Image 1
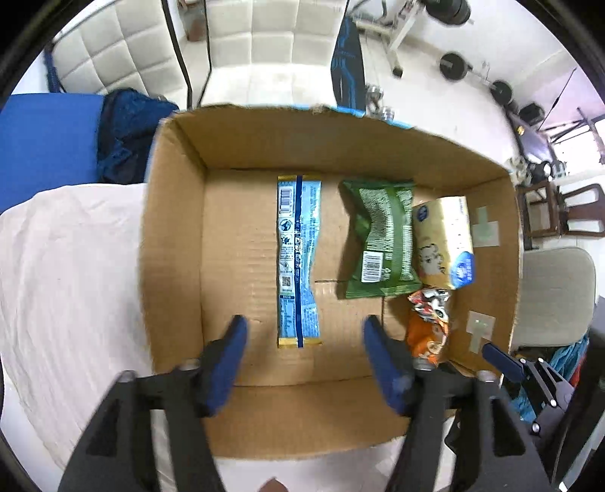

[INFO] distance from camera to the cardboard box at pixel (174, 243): 164 mm
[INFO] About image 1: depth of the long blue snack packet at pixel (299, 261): 229 mm
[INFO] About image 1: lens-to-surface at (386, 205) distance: 217 mm
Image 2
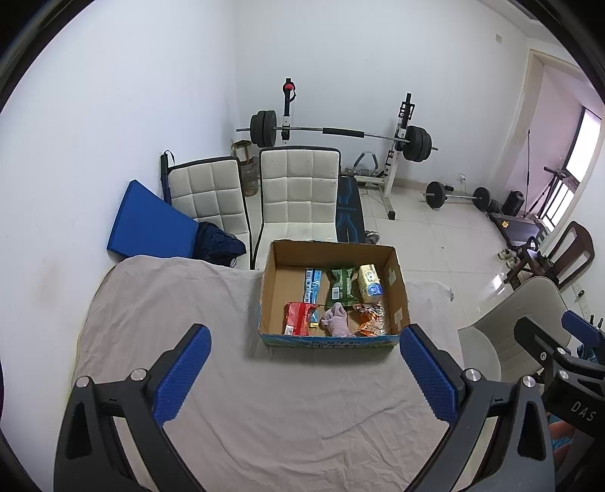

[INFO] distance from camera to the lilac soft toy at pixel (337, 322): 543 mm
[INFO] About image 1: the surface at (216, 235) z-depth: 229 mm
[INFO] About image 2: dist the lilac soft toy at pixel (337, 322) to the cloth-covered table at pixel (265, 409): 270 mm
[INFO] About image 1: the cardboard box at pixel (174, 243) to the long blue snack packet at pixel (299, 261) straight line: 119 mm
